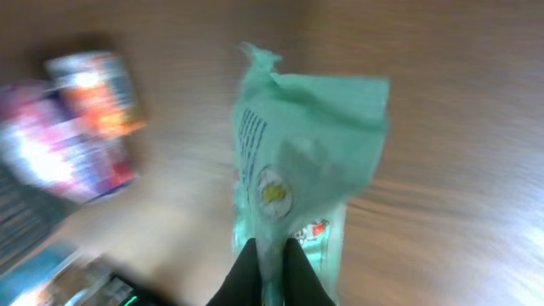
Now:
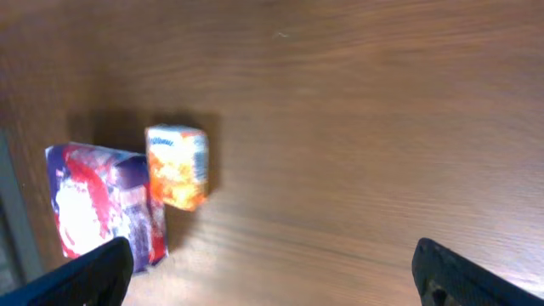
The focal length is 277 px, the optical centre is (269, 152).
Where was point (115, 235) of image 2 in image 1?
[74, 163]
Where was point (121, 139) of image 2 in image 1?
hidden
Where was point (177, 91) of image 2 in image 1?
[87, 13]
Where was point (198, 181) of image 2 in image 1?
[126, 108]
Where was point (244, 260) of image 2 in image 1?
[190, 180]
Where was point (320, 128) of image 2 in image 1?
[209, 36]
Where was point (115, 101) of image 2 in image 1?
[50, 33]
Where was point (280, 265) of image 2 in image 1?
[217, 183]
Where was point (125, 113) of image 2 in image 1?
[61, 45]
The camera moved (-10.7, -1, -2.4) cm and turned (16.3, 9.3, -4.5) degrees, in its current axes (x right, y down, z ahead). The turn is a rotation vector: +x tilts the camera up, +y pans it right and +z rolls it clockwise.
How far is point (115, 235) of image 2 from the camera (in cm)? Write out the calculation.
Same point in image 1: (74, 163)
Lens distortion: small
Corrected for the turn = (74, 163) rotated by (-16.3, -9.3, 4.5) degrees = (-19, 232)
Disparity in x = -19 − 115 = -134 px
Pixels from centre = -19 − 269 = -288 px
Depth = (focal length × move right − pixels from centre × move ahead) ÷ disparity = (277 × (-10.7) − (-288) × (-2.4)) ÷ (-134) = (-2963.9 − 691.2) ÷ (-134) = -3655.1 ÷ (-134) = 27.3 cm
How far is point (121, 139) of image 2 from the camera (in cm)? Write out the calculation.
Same point in image 1: hidden, so can't triangulate
Depth ≈ 31.7 cm
